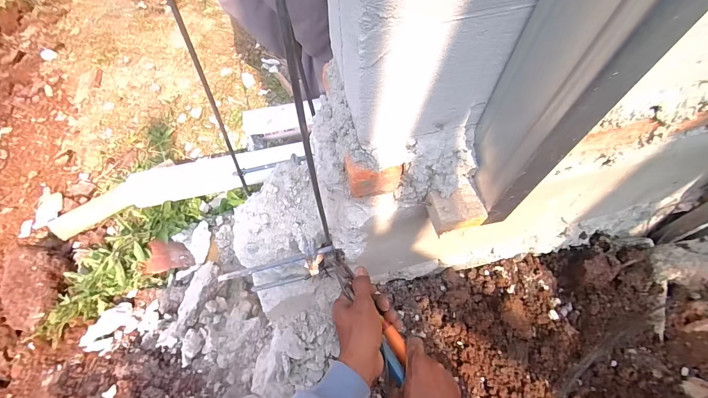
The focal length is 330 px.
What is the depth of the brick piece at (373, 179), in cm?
34.7
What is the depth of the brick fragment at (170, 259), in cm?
95.4
